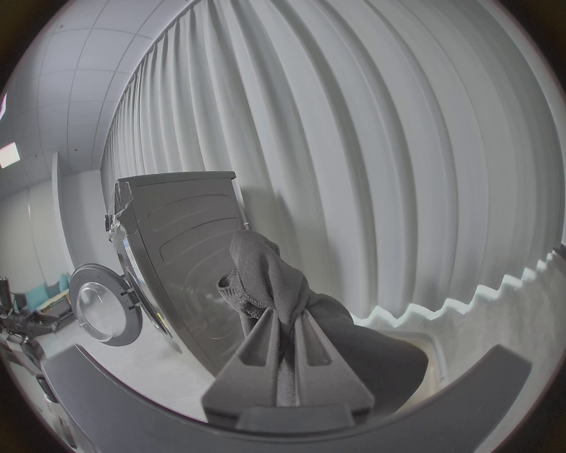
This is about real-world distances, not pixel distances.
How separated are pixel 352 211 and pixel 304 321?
1.831ft

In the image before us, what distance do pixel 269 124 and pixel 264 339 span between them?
69.5cm

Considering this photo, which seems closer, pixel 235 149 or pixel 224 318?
pixel 224 318

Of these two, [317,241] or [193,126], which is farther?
[193,126]

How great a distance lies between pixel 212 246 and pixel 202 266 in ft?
0.24

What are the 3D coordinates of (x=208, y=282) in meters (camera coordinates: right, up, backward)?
(-0.220, -0.167, -0.404)

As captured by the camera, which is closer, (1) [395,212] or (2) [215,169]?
(1) [395,212]

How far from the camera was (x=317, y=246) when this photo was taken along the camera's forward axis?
69.3 cm

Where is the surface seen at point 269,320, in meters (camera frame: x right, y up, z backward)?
(-0.008, -0.052, -0.077)

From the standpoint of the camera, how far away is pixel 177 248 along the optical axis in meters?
0.34

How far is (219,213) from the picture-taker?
1.593 feet

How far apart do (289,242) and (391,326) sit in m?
0.68

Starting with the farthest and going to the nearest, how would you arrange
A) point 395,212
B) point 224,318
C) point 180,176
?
1. point 395,212
2. point 224,318
3. point 180,176

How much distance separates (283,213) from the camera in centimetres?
71.7

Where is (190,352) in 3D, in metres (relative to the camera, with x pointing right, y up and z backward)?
(-0.256, -0.346, -0.301)

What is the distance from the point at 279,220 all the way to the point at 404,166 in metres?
0.59

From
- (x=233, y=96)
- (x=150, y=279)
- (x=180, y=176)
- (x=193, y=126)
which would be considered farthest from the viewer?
(x=193, y=126)

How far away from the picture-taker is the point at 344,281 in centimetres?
70.0

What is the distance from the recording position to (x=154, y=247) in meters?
0.29

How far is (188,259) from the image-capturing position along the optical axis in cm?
36.3

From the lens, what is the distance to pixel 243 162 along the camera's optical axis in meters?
0.68

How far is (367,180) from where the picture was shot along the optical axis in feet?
1.79

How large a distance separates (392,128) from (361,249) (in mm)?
481
